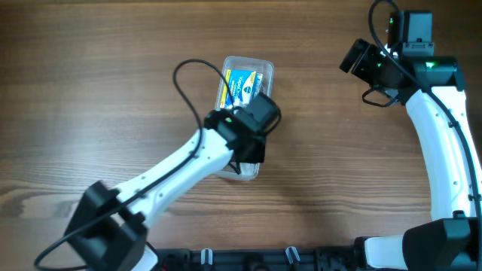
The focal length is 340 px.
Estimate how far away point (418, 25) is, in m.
0.524
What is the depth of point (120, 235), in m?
0.401
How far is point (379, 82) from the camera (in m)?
0.622
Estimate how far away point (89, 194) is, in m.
0.415
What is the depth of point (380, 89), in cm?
66.8
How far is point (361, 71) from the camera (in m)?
0.660
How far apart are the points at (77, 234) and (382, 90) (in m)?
0.577
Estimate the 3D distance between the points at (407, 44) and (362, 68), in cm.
13.1
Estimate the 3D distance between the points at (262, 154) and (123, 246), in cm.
37.2
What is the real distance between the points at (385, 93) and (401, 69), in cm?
18.2
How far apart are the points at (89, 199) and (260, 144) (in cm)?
38.1
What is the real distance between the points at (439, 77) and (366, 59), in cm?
19.5
